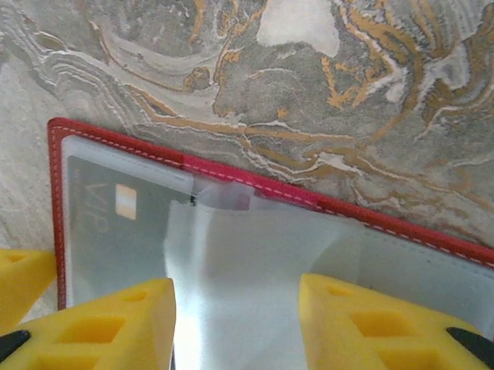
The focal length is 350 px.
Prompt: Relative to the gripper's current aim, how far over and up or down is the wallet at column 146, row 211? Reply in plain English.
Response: It needs 1.1 inches left and 0.4 inches up.

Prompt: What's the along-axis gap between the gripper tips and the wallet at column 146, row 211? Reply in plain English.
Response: About 1.0 inches, forward only.

